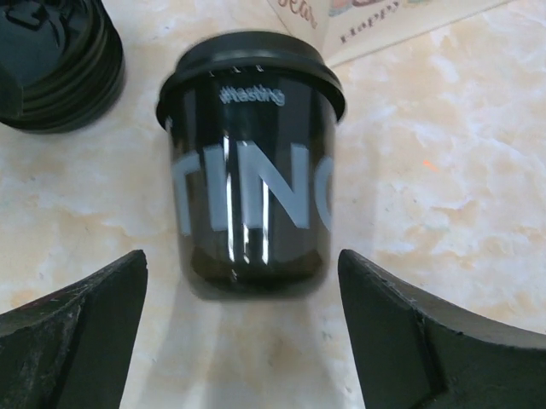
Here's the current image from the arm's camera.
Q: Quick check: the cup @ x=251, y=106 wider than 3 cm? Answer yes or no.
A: yes
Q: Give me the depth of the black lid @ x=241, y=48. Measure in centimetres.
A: roughly 14 cm
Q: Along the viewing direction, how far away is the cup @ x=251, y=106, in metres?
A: roughly 0.14 m
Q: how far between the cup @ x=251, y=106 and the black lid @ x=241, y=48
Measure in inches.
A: roughly 1 in
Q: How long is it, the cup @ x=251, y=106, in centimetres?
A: roughly 11 cm
